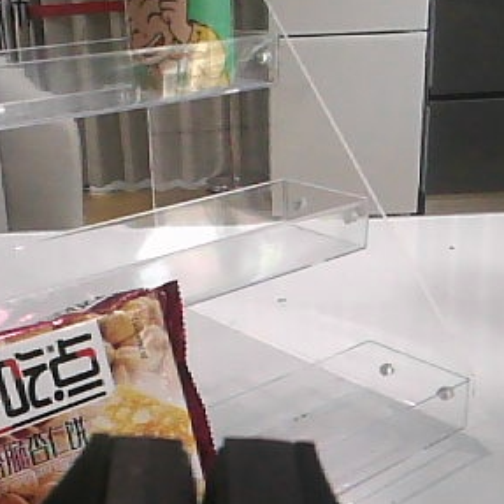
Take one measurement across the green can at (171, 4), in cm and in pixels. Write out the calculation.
True size ≈ 6.1 cm
Endpoints: (128, 6), (231, 3)
Apparent size = √((231 - 128)² + (6 - 3)²) = 103 px
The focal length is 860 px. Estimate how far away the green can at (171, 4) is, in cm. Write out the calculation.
Depth = focal length × true size / apparent size = 860 × 6.1 / 103 = 50.9 cm
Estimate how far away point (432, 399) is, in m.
0.544
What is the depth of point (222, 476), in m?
0.101
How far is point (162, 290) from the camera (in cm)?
40.0
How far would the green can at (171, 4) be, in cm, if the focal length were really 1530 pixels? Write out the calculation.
Depth = focal length × true size / apparent size = 1530 × 6.1 / 103 = 90.6 cm
